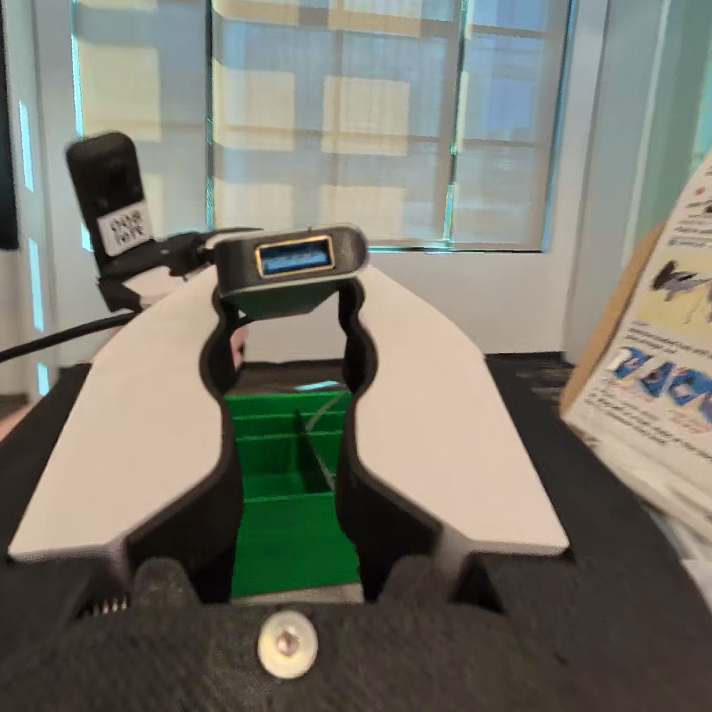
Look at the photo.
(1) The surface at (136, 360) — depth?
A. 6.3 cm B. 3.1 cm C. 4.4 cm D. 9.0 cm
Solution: D
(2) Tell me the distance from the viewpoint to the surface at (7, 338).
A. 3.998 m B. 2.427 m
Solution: B
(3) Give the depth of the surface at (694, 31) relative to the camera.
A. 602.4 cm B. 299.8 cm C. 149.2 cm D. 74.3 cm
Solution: B
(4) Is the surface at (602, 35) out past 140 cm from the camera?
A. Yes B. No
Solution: A
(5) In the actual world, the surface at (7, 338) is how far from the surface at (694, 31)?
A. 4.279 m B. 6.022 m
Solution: A
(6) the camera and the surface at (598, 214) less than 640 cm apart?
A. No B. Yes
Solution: B
